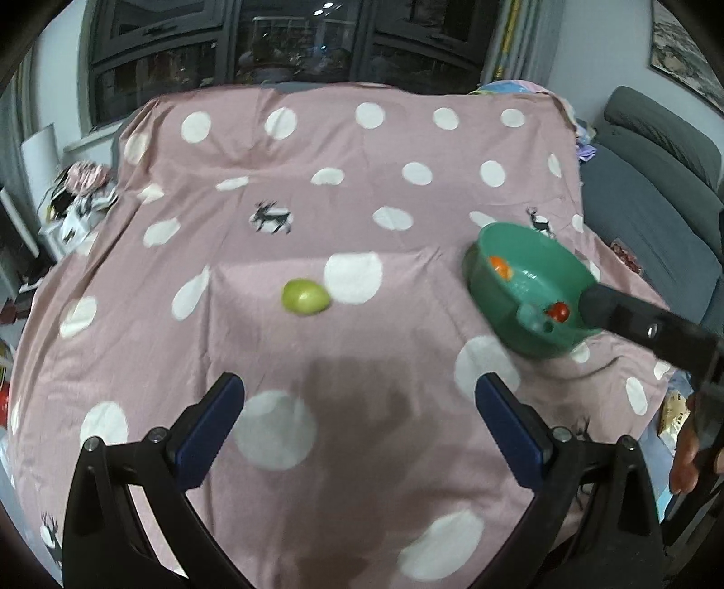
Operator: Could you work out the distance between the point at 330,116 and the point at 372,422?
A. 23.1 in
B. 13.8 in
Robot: A.
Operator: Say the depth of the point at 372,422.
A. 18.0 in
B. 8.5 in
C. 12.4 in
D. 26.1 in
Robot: B.
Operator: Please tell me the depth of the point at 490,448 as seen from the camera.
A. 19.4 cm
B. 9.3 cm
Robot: A.
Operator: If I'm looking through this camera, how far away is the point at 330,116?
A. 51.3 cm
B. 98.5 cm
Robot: A.
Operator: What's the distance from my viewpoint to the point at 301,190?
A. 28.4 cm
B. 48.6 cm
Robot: B.
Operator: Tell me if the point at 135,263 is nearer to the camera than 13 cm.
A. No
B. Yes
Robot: A.
